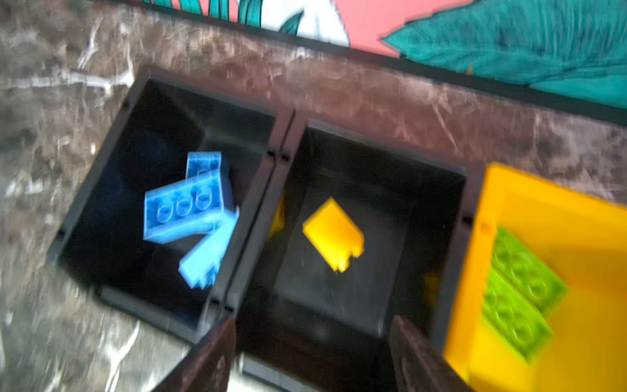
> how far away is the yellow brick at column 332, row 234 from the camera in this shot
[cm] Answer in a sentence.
The z-distance from the camera to the yellow brick at column 332, row 234 is 16.8 cm.
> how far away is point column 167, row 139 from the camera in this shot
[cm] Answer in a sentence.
The z-distance from the camera to point column 167, row 139 is 18.7 cm.
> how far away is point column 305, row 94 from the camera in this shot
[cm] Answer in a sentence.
The z-distance from the camera to point column 305, row 94 is 23.3 cm.
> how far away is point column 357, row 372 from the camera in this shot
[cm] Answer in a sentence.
The z-distance from the camera to point column 357, row 372 is 17.4 cm.
